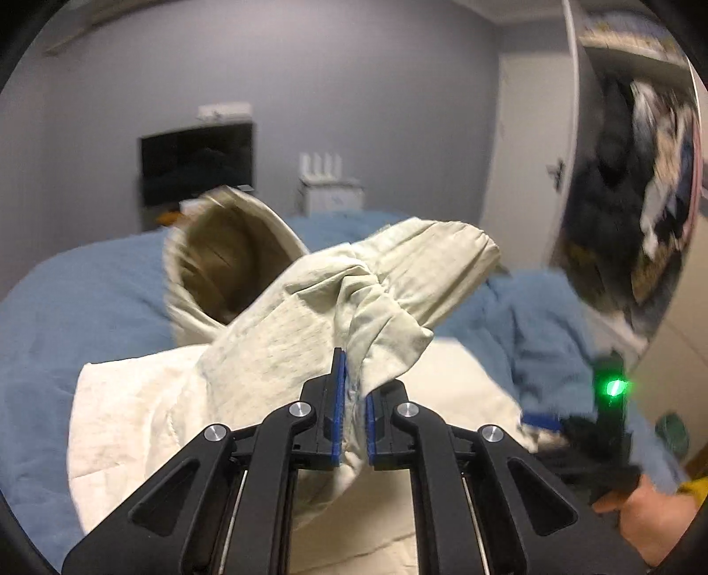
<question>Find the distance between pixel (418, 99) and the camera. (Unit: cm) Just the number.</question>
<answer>153.1</answer>
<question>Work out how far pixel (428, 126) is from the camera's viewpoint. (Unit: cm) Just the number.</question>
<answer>165.3</answer>
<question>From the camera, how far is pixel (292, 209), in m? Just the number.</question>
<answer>1.624</answer>
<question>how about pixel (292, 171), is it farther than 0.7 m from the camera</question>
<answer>yes</answer>
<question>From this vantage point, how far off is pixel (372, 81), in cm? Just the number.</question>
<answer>139.2</answer>
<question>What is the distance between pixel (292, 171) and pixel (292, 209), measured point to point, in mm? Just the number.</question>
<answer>239</answer>
